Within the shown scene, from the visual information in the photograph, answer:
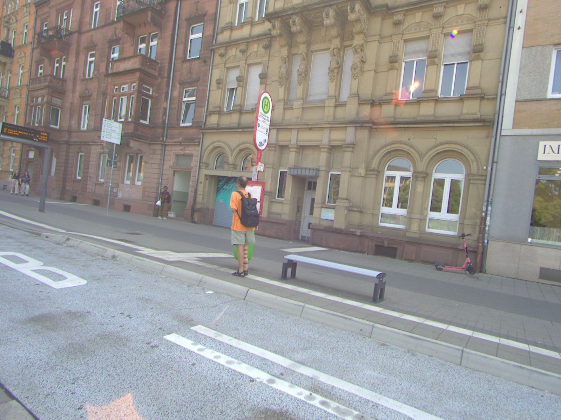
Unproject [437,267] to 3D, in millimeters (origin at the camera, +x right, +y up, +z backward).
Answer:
(4894, -1713, -10496)

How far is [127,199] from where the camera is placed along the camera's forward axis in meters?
21.6

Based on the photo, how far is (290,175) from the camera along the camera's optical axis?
587 inches

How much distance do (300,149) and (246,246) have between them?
9.52 meters

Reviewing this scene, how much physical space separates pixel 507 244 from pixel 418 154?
407 cm

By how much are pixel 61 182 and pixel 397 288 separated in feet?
88.4

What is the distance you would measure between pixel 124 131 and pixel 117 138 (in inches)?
106

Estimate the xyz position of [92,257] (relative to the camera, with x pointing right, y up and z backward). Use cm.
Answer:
(-380, -94, -720)

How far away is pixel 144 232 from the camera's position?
12596 mm

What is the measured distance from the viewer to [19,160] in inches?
1233

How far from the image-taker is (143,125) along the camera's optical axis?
20.3m

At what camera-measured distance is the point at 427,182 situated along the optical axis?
12.2 metres

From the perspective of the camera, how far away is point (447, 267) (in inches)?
409

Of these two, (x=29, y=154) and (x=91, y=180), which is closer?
(x=91, y=180)

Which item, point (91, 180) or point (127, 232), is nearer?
point (127, 232)

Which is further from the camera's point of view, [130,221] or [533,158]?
[130,221]

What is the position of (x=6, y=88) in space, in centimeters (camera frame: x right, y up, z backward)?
(-2589, 1111, -3440)

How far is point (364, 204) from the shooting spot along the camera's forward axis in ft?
43.6

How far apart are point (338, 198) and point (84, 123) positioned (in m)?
21.9

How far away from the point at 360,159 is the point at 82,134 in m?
21.5

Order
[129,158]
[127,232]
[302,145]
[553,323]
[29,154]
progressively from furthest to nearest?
[29,154] → [129,158] → [302,145] → [127,232] → [553,323]

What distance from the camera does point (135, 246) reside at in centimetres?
837

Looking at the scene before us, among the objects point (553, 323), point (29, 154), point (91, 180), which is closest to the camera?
point (553, 323)
